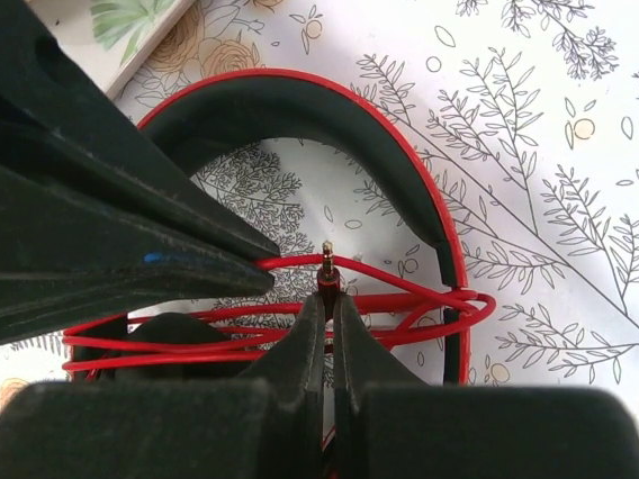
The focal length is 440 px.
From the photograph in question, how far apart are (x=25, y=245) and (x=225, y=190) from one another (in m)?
0.14

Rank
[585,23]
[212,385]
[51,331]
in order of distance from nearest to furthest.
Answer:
[212,385] < [51,331] < [585,23]

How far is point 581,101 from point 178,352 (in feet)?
0.58

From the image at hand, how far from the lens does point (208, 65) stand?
212mm

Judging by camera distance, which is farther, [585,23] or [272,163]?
[272,163]

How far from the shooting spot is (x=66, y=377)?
0.26 m

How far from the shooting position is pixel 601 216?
159 mm

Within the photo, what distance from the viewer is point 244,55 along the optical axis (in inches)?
8.08

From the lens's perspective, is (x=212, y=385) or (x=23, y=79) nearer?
(x=212, y=385)

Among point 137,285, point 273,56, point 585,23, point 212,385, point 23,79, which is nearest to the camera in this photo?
point 212,385

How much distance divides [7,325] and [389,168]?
0.12 metres

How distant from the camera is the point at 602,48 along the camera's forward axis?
0.16 m

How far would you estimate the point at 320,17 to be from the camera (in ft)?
0.63

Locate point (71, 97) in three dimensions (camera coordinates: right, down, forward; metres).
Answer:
(-0.045, -0.026, 0.082)

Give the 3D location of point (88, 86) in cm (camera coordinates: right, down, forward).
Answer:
(-4.4, -2.9, 8.6)

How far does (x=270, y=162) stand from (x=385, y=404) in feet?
0.59

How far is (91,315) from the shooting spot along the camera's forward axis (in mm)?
119

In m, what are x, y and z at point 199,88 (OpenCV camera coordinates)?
(-0.047, -0.059, 0.175)

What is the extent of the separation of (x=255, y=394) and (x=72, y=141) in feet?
0.22

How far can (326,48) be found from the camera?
0.630 feet

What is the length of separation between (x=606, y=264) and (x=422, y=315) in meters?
0.07

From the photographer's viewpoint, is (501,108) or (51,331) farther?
(501,108)

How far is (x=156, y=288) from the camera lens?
10.3 centimetres
